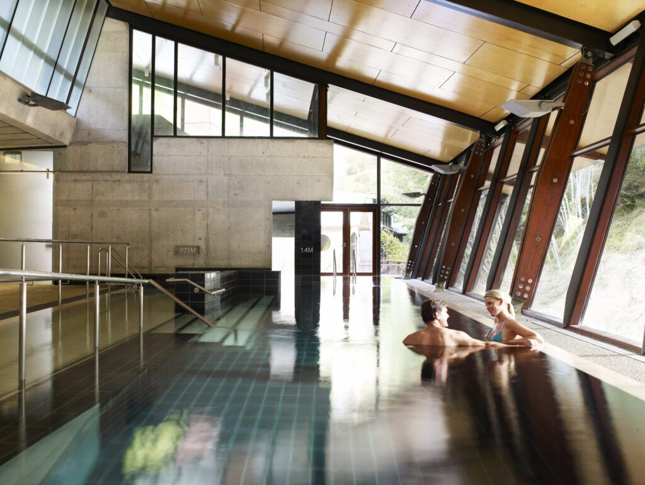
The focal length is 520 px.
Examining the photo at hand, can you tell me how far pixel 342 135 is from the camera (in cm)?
1557

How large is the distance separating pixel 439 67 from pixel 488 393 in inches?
259

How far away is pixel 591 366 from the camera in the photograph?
154 inches

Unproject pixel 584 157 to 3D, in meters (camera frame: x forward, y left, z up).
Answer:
(6.33, -3.21, 1.03)

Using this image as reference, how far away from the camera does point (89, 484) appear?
6.63ft

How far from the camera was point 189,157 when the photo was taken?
36.7ft

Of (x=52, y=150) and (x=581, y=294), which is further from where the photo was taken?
(x=52, y=150)

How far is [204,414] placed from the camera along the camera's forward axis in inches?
110

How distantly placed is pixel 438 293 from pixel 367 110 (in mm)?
4686

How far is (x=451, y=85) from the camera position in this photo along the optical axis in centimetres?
909

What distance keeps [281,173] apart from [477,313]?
18.3 ft

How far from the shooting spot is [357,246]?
16219 mm

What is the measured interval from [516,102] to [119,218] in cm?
842

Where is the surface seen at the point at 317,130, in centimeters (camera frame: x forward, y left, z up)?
(1134, 12, 246)

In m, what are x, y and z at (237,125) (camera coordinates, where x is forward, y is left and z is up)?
(11.24, 1.86, 2.55)

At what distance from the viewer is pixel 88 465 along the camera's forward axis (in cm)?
217

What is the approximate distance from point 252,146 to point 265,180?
31.1 inches

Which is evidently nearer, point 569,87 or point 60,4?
point 569,87

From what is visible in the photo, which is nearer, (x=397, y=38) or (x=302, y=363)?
(x=302, y=363)

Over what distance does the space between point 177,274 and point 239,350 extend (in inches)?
127

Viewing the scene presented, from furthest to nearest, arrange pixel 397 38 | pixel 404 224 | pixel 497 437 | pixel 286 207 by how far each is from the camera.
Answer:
pixel 404 224
pixel 286 207
pixel 397 38
pixel 497 437

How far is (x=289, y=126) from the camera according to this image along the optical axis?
11.3 meters

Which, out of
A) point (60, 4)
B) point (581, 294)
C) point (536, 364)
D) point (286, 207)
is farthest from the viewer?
point (286, 207)
